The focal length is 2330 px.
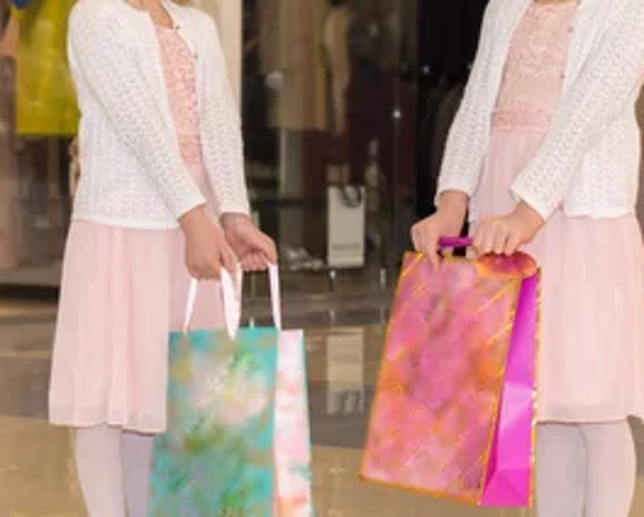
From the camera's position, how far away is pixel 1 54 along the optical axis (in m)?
10.1

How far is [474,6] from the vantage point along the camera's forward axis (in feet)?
37.7

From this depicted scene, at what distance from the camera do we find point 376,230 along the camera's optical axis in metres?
11.4

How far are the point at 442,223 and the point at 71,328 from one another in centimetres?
60

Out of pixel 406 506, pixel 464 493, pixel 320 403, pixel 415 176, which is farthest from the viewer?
pixel 415 176

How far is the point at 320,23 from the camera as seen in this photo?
1103 centimetres

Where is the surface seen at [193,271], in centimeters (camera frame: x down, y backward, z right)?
(2, -351, -19)

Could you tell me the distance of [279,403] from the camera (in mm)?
3421

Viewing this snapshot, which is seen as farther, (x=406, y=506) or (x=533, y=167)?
(x=406, y=506)

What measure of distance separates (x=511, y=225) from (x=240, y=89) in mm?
7238

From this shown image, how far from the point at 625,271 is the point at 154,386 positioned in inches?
29.0

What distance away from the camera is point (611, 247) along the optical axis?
11.3 feet

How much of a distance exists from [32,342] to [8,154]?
1.71 meters

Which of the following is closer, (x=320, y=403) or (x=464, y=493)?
(x=464, y=493)

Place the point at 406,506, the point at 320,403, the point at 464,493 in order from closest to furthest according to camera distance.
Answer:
the point at 464,493
the point at 406,506
the point at 320,403

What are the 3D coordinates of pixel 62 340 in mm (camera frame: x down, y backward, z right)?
(126, -3606, -402)

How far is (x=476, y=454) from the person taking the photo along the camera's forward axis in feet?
10.9

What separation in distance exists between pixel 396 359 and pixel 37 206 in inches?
279

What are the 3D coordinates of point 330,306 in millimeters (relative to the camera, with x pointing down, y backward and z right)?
(215, -10525, 39)

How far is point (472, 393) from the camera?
10.9 feet

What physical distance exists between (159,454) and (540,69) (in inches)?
32.0

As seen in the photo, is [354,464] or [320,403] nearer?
[354,464]

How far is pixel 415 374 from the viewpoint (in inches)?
134
